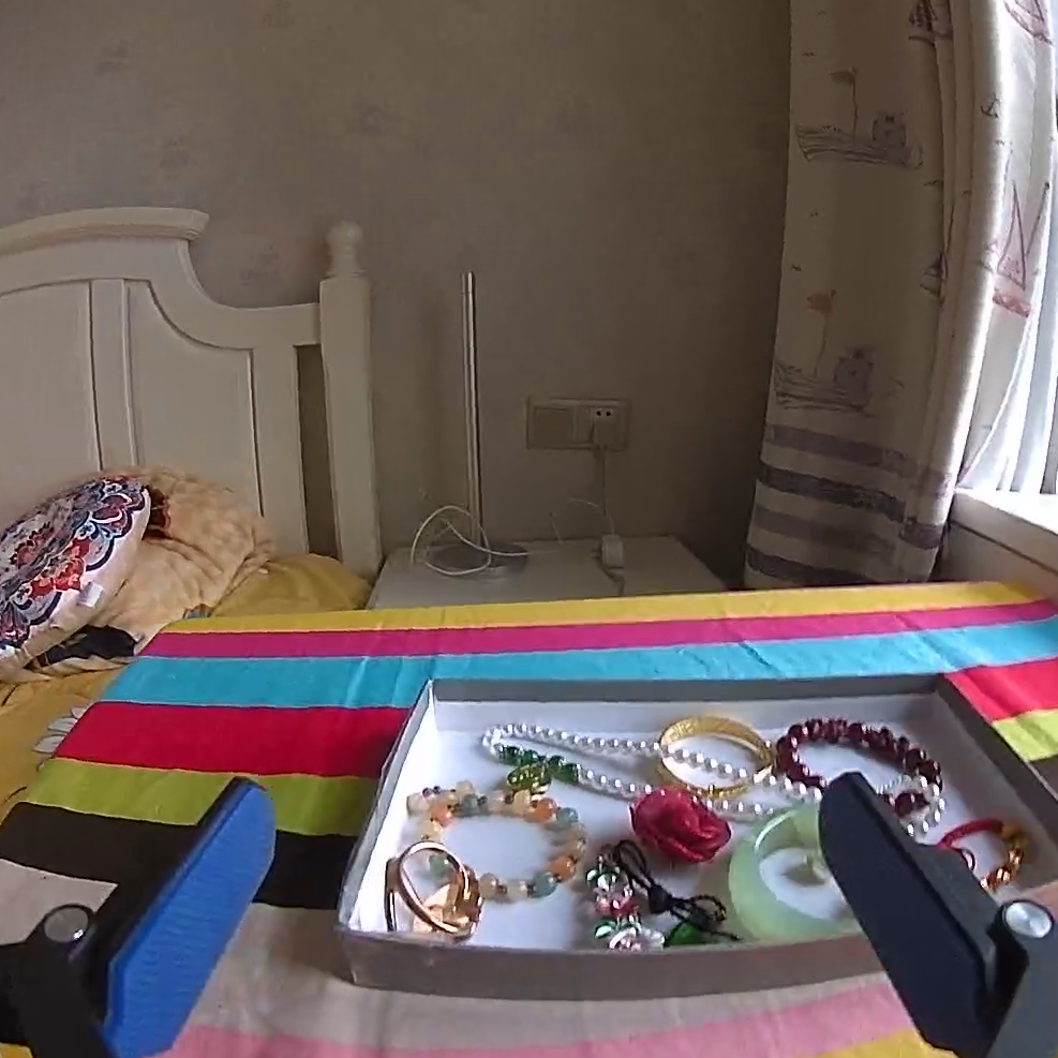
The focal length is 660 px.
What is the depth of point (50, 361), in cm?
89.3
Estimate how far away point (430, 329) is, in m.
1.016
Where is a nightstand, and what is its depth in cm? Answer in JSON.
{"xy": [564, 567], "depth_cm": 102.2}
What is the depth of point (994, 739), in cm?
27.1
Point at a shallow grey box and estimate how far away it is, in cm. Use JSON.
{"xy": [523, 954], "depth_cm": 17.9}
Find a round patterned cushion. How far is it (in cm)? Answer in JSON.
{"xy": [41, 582], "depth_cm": 62.8}
